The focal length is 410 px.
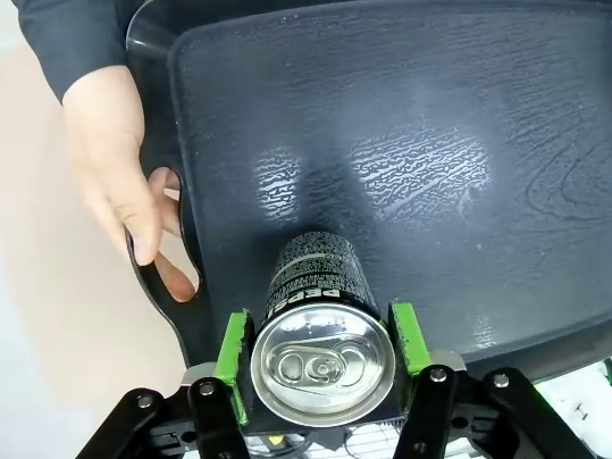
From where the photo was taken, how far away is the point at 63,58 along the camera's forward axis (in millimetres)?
179

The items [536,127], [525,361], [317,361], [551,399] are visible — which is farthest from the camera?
[551,399]

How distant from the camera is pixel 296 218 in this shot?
0.839 feet

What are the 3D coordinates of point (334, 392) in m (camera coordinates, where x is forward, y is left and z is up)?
(0.134, -0.010, -0.056)

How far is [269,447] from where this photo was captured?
0.749m

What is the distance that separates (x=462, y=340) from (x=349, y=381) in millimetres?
169

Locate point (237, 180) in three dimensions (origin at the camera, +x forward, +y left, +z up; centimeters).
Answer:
(24.9, 4.2, 3.0)

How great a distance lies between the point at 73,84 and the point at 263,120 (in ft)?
0.365

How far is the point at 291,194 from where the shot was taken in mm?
250

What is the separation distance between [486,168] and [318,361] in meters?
0.176

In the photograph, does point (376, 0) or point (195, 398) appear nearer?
point (195, 398)

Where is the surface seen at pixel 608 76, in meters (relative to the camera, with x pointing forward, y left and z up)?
(0.237, -0.231, 0.113)

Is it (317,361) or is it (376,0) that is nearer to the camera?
(317,361)

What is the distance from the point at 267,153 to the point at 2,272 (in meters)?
0.565

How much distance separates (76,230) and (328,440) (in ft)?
2.023

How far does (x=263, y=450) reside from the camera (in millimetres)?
755

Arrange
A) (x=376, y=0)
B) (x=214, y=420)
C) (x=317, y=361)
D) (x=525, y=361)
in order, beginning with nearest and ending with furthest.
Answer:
(x=214, y=420), (x=317, y=361), (x=376, y=0), (x=525, y=361)

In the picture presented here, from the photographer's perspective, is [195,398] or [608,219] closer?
[195,398]

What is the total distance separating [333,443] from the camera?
0.767 metres

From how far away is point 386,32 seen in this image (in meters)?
0.221

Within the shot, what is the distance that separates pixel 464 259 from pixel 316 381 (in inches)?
6.42

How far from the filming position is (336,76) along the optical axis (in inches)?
8.97

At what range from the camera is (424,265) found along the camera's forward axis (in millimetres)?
258
